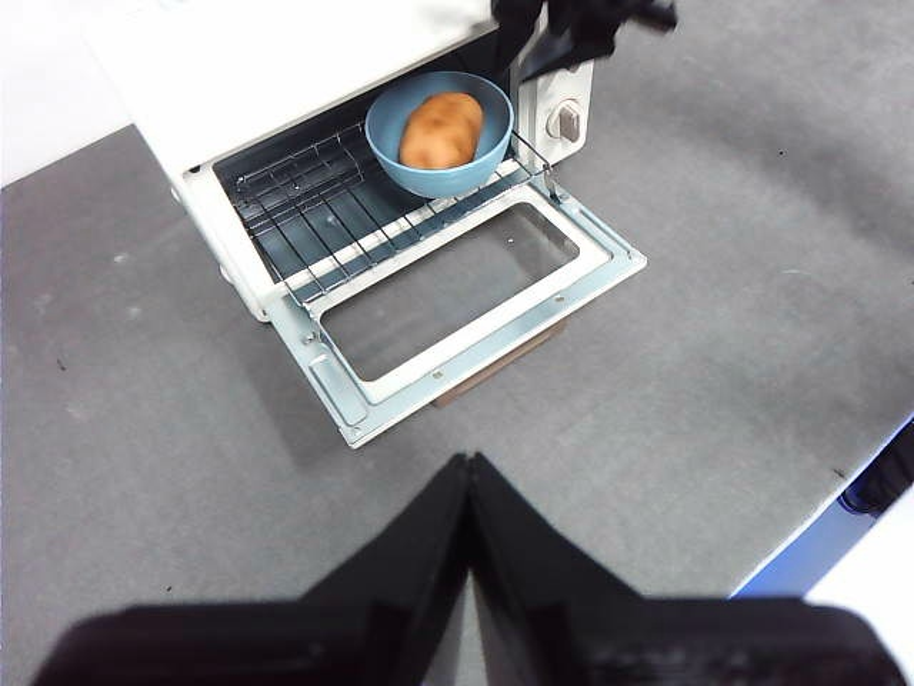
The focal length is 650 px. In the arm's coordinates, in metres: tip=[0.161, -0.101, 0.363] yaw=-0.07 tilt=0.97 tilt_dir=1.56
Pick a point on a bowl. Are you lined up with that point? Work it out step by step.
Bowl: pixel (424, 176)
Where the gripper would land if lowered straight down: below the image
Offset right in the image ≈ -0.054 m
Offset up in the image ≈ 0.354 m
Image right, in the arm's axes = (cos(yaw), sin(yaw)) = (cos(-0.07), sin(-0.07)) = (0.998, -0.070)
Image up, in the arm's axes = (-sin(yaw), cos(yaw)) = (0.070, 0.998)
Move = offset right × image right + offset up × image up = -0.054 × (0.998, -0.070) + 0.354 × (0.070, 0.998) = (-0.029, 0.357) m
Goal = tip + move = (0.161, -0.101) + (-0.029, 0.357) = (0.132, 0.256) m
Length of the move = √((-0.029)² + 0.357²) = 0.358 m
Lined up (within 0.02 m)? 0.358 ≥ 0.02, so no
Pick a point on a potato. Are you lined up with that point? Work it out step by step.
Potato: pixel (439, 129)
Where the gripper would land if lowered straight down: below the image
Offset right in the image ≈ -0.042 m
Offset up in the image ≈ 0.394 m
Image right, in the arm's axes = (cos(yaw), sin(yaw)) = (cos(-0.07), sin(-0.07)) = (0.998, -0.070)
Image up, in the arm's axes = (-sin(yaw), cos(yaw)) = (0.070, 0.998)
Move = offset right × image right + offset up × image up = -0.042 × (0.998, -0.070) + 0.394 × (0.070, 0.998) = (-0.014, 0.396) m
Goal = tip + move = (0.161, -0.101) + (-0.014, 0.396) = (0.147, 0.295) m
Length of the move = √((-0.014)² + 0.396²) = 0.396 m
Lined up (within 0.02 m)? 0.396 ≥ 0.02, so no
